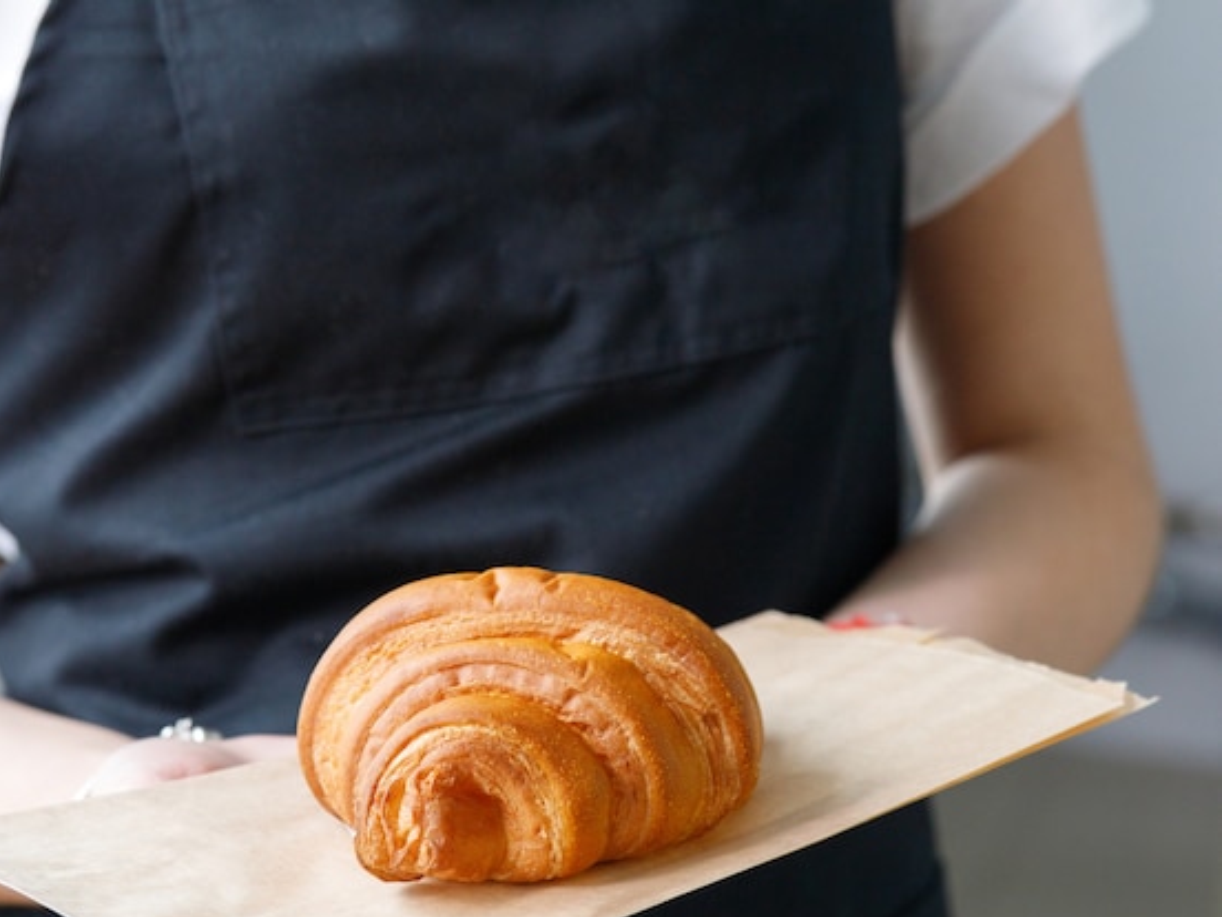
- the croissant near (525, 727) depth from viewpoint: 26.5 inches.
